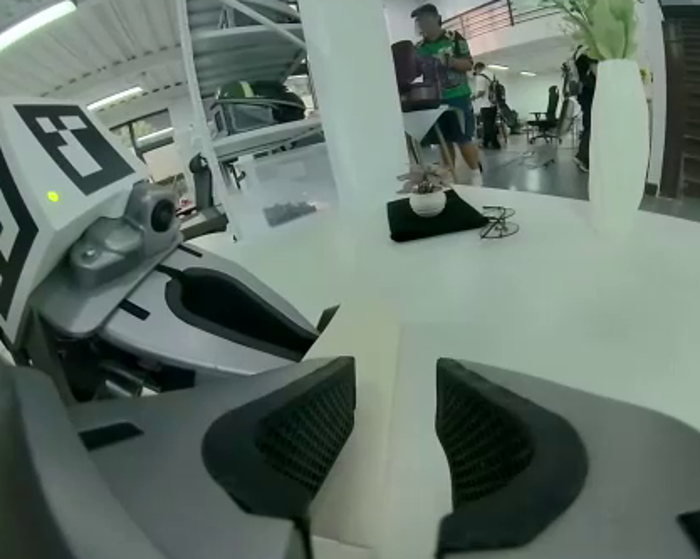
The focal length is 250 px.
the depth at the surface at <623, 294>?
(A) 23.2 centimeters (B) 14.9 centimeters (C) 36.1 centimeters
(B) 14.9 centimeters
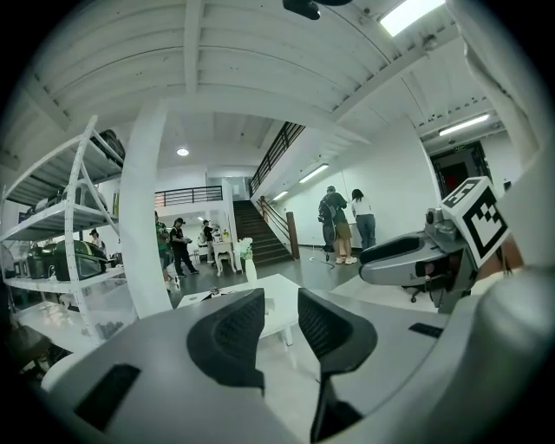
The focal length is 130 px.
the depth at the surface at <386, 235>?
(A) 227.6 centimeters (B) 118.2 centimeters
(A) 227.6 centimeters
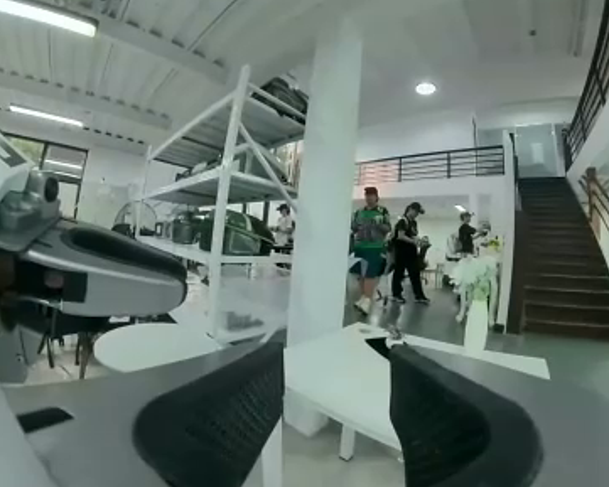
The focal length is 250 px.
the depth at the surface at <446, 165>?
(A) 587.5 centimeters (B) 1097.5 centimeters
(A) 587.5 centimeters
